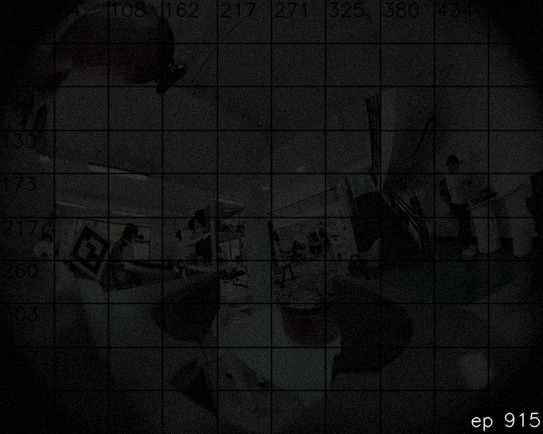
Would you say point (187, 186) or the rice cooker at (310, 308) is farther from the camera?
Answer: point (187, 186)
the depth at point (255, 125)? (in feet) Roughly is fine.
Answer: 5
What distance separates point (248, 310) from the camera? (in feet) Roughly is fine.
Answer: 5
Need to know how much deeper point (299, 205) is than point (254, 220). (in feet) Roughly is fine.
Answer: 18
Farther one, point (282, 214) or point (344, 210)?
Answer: point (282, 214)
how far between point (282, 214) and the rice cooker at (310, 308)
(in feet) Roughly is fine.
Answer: 25
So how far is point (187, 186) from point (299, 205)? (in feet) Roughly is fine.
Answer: 19
